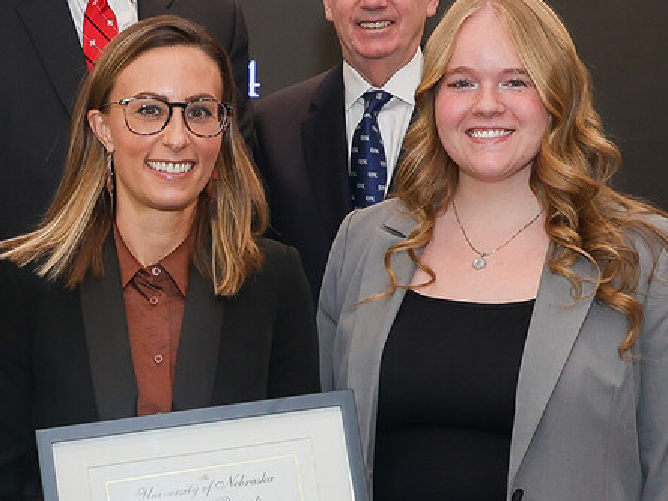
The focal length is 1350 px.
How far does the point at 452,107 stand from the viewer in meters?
2.29

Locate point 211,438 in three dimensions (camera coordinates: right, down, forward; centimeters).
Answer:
(-19, 29, 209)

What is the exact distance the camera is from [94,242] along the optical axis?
7.46 feet

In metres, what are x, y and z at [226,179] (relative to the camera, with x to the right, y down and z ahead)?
(-0.19, -0.12, 2.37)

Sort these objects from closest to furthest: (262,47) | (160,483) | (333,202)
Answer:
1. (160,483)
2. (333,202)
3. (262,47)

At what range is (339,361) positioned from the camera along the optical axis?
236 centimetres

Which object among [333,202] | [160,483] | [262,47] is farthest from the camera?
[262,47]

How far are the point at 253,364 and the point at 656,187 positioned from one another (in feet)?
12.4

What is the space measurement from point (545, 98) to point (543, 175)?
13cm

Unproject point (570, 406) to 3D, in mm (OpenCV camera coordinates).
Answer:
(371, 245, 2105)

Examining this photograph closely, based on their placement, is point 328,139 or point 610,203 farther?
point 328,139

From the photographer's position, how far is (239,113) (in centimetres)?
312

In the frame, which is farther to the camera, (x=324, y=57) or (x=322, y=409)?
(x=324, y=57)

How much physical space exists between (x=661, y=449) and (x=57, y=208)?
1092 millimetres

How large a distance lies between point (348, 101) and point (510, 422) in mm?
1648

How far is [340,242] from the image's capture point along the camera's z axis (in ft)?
8.18

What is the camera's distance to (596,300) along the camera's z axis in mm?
2165

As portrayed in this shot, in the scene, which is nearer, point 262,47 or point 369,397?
point 369,397

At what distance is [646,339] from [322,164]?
145cm

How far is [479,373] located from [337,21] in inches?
70.6

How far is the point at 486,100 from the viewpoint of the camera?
226cm

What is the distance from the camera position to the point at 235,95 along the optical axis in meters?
2.48

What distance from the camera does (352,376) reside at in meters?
2.26
